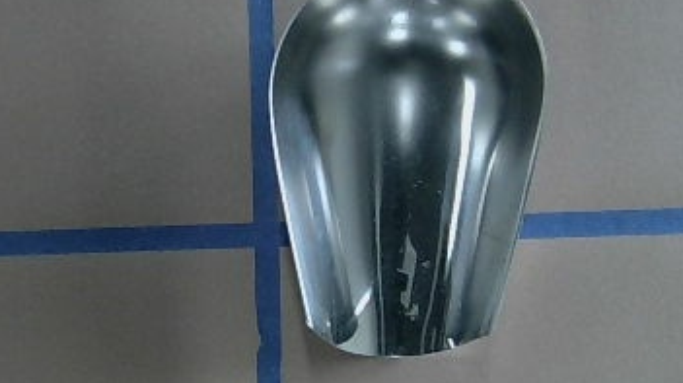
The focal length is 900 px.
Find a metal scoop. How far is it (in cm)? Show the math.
Position in the image: (407, 72)
Endpoints: (273, 70), (543, 70)
Span in pixels = 543 - 273 = 270 px
True span ≈ 9.4 cm
Depth = focal length × true span / span in pixels = 900 × 9.4 / 270 = 31.3 cm
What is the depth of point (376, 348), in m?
0.34
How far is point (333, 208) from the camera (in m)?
0.33
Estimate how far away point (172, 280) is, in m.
0.36
